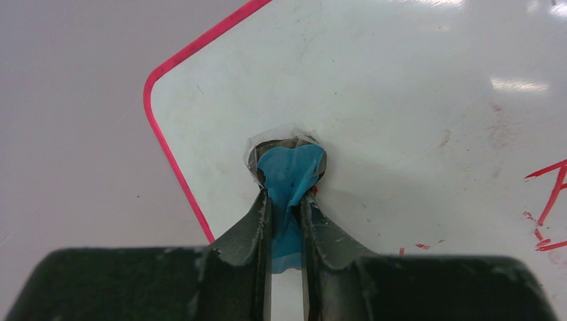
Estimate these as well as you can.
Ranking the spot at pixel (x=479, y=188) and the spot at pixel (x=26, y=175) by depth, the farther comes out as the spot at pixel (x=26, y=175).
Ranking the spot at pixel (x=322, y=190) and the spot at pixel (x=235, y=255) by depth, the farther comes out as the spot at pixel (x=322, y=190).
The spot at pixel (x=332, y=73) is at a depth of 13.4 cm.
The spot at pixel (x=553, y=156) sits 10.8 cm from the camera.
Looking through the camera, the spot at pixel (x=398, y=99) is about 12.6 cm away.
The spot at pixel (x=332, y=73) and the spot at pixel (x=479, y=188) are 8.1 cm apart.
